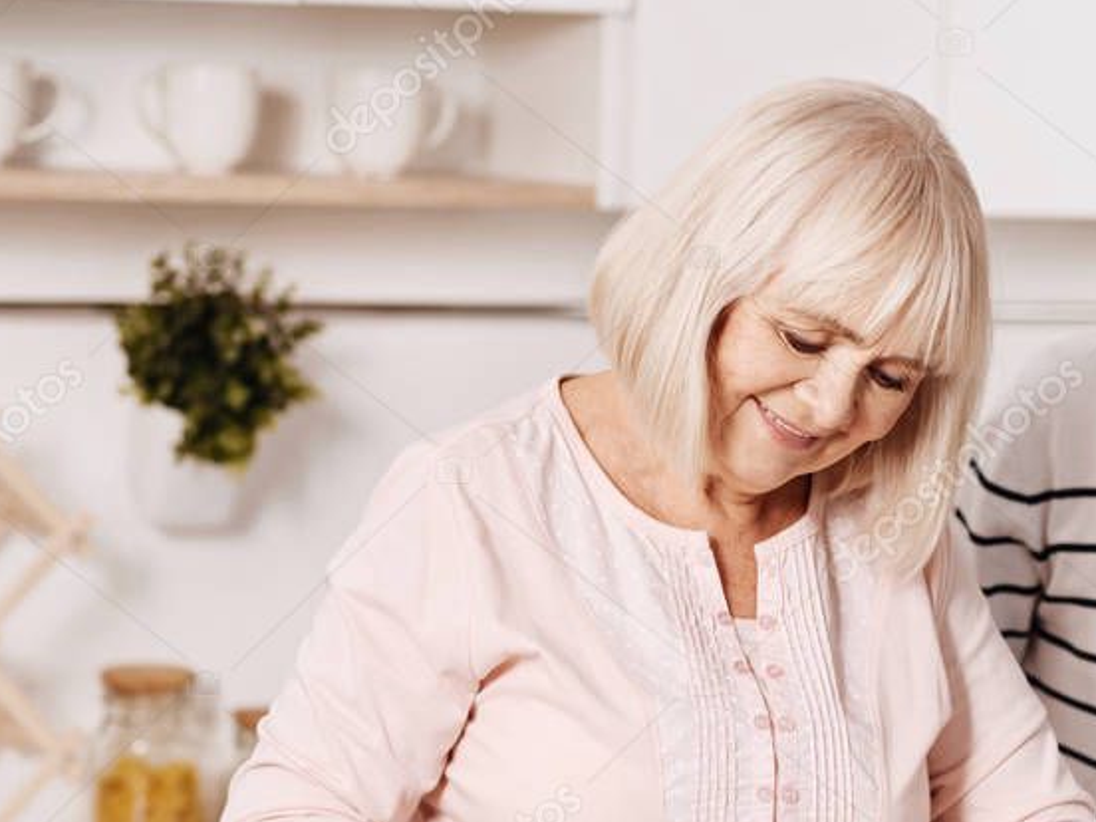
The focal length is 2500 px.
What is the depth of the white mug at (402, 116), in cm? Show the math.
Edges: (329, 125), (457, 124)
True size ≈ 12.7 cm
Size in the image = √((457 − 329)² + (125 − 124)²) = 128 px
Depth = focal length × true size / size in the image = 2500 × 12.7 / 128 = 248.0 cm
